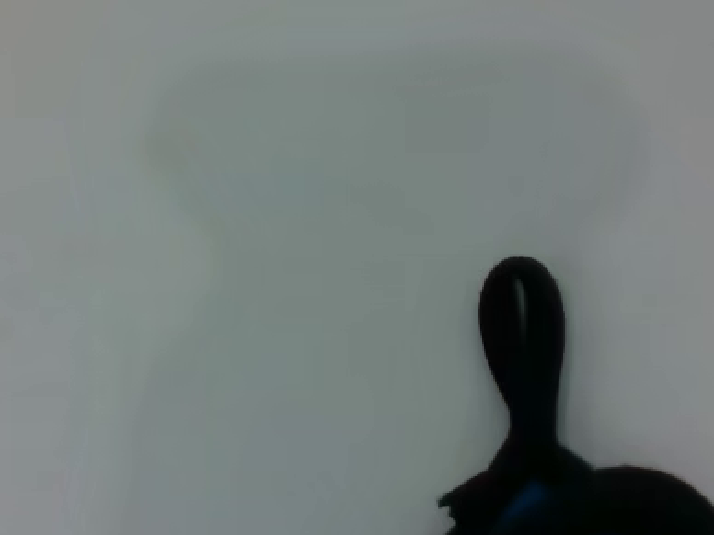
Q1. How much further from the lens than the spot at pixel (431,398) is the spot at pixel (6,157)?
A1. Just about 35 millimeters.

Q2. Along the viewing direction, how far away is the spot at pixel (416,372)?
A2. Somewhere near 217 millimeters.

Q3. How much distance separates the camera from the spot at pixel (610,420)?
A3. It's 209 millimeters away.

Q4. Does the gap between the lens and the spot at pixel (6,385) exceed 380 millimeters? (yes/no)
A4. No.

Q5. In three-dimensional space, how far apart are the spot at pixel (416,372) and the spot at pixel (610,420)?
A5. Approximately 37 millimeters.

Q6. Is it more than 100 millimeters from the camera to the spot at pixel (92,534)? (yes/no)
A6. Yes.

